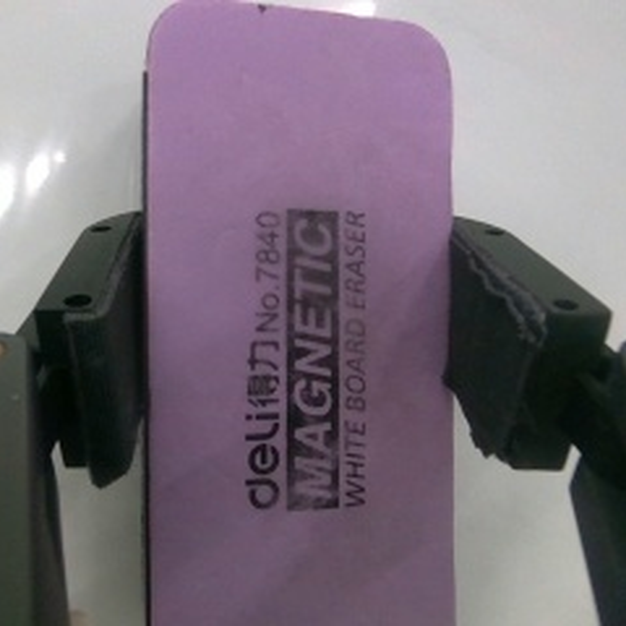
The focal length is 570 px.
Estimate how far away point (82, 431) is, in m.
0.084
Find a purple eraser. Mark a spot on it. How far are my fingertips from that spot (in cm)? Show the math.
Where the fingertips would meet: pixel (280, 288), depth ≈ 10.8 cm
Purple eraser: pixel (298, 149), depth ≈ 10.0 cm
Forward = object depth − fingertip depth = 10.0 − 10.8 = -0.8 cm
Right of the fingertips ≈ 0.3 cm
Down from the fingertips ≈ -2.4 cm
Distance = √(forward² + right² + down²) = √((-0.8)² + 0.3² + (-2.4)²) = 2.5 cm
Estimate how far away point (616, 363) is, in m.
0.074
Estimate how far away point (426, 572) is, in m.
0.105
